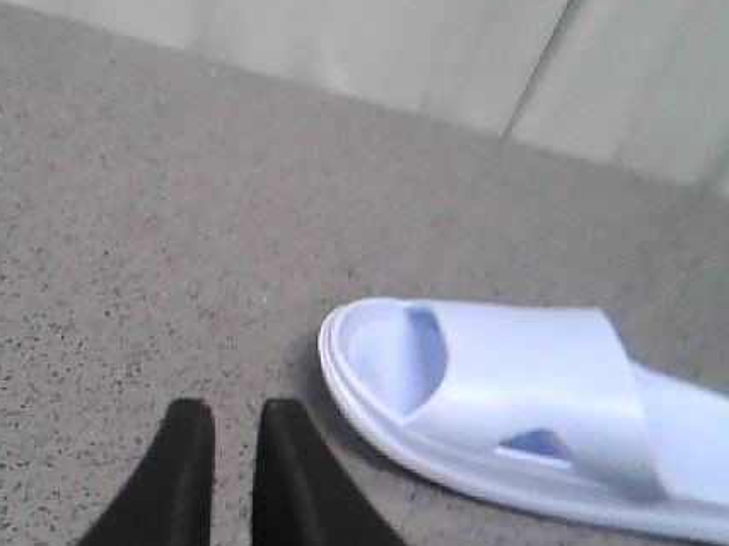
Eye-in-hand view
Please report the distance between the fingertips and the slipper at (521, 408). (in mm) Return JSON.
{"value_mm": 240}
